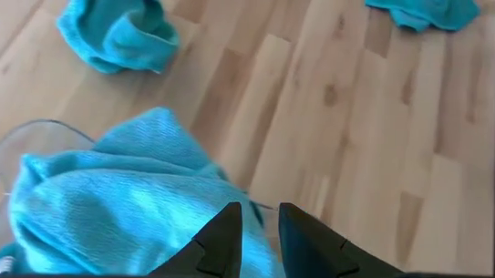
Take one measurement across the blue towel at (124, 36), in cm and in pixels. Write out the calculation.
Actual span ≈ 12.1 cm
Edge pixels: (64, 36), (178, 36)
Apparent span = 178 − 64 = 114 px
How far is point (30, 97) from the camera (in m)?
0.320
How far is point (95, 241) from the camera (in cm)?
18.0
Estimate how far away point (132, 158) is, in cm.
21.0
